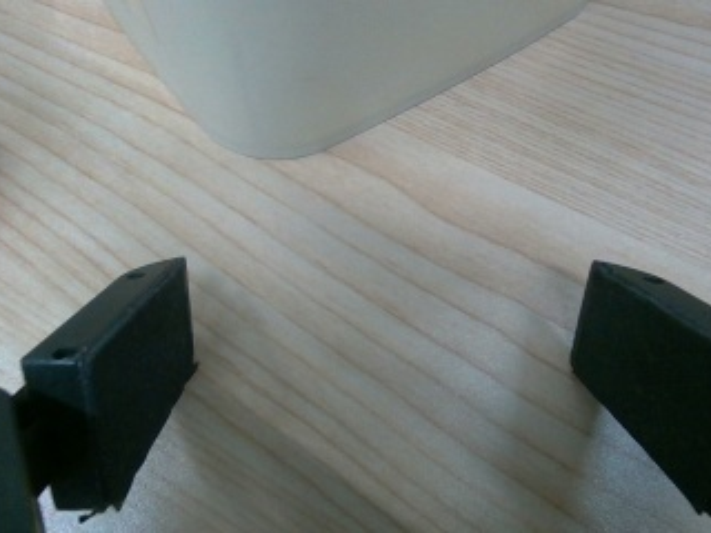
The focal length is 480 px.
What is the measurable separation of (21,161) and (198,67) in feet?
0.195

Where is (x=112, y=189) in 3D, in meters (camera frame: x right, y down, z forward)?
(-0.062, -0.020, 0.120)

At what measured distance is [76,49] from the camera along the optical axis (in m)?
0.143

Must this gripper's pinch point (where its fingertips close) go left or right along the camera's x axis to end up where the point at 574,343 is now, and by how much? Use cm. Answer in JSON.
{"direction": "right", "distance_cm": 4.1}

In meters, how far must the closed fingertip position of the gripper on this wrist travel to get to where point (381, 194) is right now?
0.026

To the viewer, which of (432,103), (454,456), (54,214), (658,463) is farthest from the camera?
(432,103)

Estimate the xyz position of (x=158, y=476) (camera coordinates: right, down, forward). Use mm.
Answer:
(-37, 40, 90)

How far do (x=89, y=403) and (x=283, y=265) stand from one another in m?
0.058

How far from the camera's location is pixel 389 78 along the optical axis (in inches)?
4.86

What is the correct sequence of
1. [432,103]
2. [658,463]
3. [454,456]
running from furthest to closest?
[432,103], [454,456], [658,463]

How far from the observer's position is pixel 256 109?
11.0cm

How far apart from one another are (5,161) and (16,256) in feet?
0.103

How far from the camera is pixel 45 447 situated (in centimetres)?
6.0

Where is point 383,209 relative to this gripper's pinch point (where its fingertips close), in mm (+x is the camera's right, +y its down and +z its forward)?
(3, -20, 7)

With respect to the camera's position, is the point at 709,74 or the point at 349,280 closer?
the point at 349,280

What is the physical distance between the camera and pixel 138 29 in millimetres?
125

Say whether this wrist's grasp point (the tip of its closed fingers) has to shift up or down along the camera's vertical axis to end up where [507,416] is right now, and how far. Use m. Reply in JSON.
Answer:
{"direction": "down", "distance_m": 0.023}

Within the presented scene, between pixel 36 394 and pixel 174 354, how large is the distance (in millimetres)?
24

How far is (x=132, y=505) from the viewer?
0.287 ft

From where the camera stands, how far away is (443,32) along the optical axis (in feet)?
0.405

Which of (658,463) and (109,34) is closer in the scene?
(658,463)

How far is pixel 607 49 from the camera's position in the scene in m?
0.149

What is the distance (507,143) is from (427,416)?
7.6cm

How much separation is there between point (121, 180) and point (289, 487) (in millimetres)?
85

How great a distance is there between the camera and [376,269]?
0.112 m

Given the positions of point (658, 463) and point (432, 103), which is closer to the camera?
point (658, 463)

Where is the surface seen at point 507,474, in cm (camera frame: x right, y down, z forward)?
(2.9, 3.9, 9.2)
